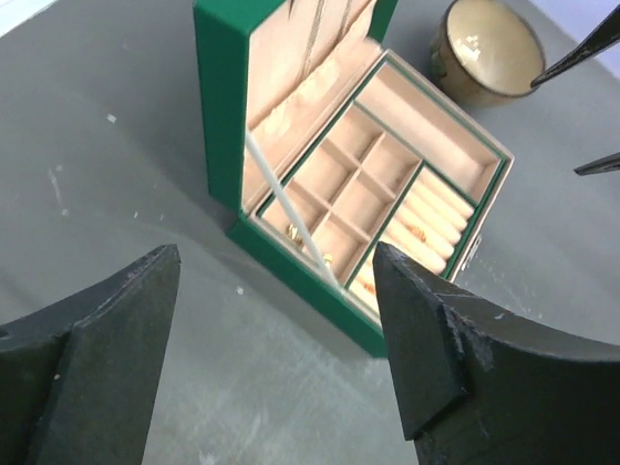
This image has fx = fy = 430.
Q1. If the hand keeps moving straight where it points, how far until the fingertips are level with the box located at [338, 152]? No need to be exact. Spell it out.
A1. Nineteen centimetres

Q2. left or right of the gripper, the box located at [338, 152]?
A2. Right

